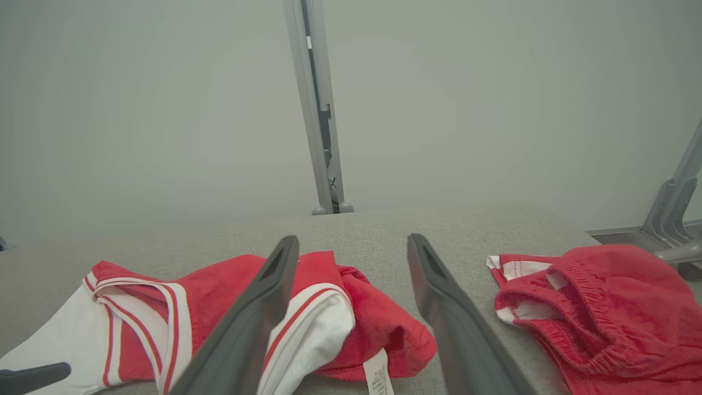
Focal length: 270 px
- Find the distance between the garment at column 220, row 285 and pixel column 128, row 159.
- approximately 69.2 cm
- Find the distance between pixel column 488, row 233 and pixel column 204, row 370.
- approximately 37.8 cm
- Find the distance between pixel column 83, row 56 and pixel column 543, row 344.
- approximately 93.9 cm
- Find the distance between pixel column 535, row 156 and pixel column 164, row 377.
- approximately 85.2 cm
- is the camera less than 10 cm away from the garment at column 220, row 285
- no
